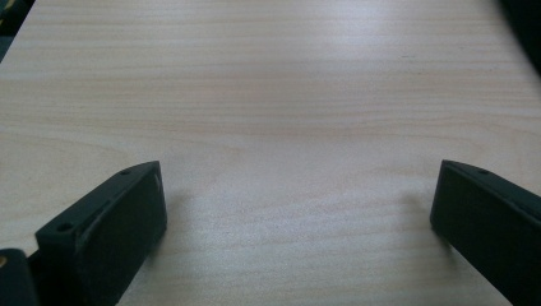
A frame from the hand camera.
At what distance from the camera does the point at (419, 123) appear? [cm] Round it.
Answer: It's roughly 12 cm from the lens.
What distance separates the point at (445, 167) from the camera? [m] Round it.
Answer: Around 0.08 m.
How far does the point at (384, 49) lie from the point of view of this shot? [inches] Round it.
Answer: Close to 5 in.
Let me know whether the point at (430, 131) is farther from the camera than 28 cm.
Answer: No
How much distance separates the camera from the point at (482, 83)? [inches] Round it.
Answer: Looks like 5 in.
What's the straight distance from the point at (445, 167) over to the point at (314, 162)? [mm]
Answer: approx 44 mm
